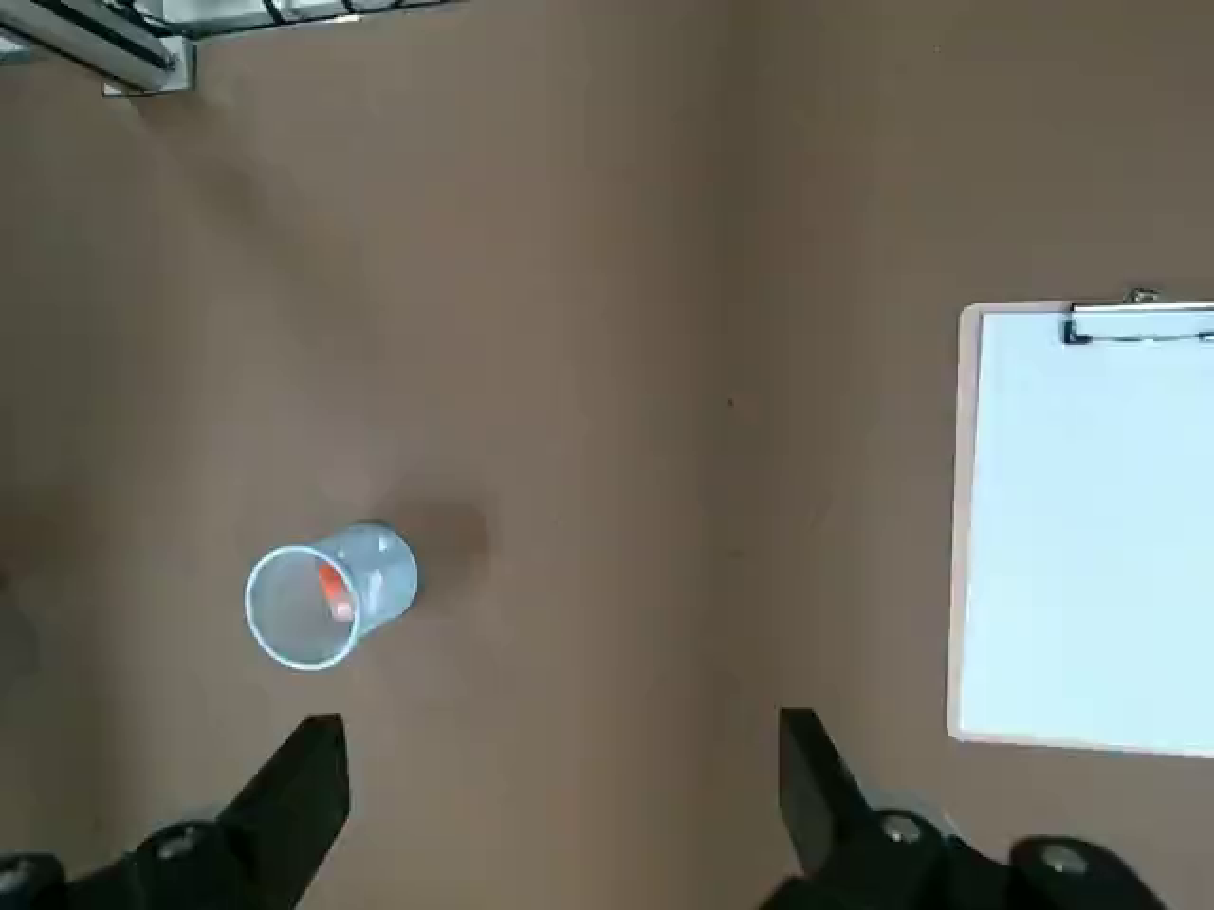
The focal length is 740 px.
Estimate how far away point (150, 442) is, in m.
0.633
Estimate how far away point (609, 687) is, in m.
0.574
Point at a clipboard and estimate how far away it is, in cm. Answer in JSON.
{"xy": [1091, 522], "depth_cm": 49.8}
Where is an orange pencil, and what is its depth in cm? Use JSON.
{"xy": [334, 590], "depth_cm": 55.3}
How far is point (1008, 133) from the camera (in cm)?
48.4
